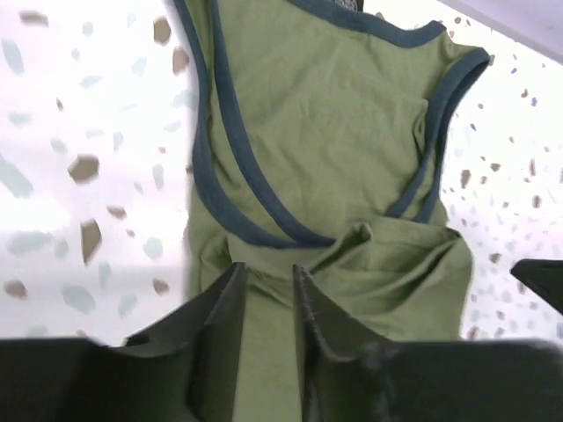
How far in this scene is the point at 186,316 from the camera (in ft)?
0.287

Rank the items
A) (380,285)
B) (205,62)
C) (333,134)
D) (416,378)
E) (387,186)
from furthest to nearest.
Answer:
(387,186) → (333,134) → (380,285) → (205,62) → (416,378)

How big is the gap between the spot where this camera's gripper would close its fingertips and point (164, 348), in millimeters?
85

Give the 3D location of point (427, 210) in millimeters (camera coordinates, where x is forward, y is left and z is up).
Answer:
(325, -133, 3)

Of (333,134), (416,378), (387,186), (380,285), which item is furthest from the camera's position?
(387,186)

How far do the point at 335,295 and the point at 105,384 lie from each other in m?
0.225

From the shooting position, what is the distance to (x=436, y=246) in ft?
0.995

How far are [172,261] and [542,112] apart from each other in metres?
0.510

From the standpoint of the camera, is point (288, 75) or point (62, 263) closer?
point (62, 263)

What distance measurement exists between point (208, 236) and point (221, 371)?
0.511 feet

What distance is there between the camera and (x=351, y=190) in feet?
0.999

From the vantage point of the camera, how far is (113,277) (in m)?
0.216

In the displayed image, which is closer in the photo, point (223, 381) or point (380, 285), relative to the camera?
point (223, 381)

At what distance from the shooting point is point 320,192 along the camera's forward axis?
29.0 cm

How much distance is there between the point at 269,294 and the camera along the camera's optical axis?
237 millimetres

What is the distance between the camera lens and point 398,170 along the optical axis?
0.330m

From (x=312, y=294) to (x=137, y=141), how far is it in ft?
0.591

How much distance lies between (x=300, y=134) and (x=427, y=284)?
0.530 feet

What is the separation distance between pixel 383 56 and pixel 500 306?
306 millimetres

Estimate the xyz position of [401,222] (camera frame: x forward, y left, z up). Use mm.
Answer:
(300, -100, -8)

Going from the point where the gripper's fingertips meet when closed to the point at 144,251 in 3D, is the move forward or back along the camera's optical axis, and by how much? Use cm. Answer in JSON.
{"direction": "forward", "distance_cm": 7.8}

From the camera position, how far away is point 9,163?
0.645ft

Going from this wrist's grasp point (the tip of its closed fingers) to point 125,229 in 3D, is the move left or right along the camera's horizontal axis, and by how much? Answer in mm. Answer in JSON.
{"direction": "left", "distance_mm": 97}

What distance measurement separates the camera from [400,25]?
0.349 metres

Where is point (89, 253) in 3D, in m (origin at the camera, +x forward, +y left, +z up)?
(0.211, 0.123, -0.025)

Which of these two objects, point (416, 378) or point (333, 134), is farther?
point (333, 134)

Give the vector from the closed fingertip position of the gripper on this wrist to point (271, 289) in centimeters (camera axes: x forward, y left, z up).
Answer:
(8.4, 0.3, -2.7)
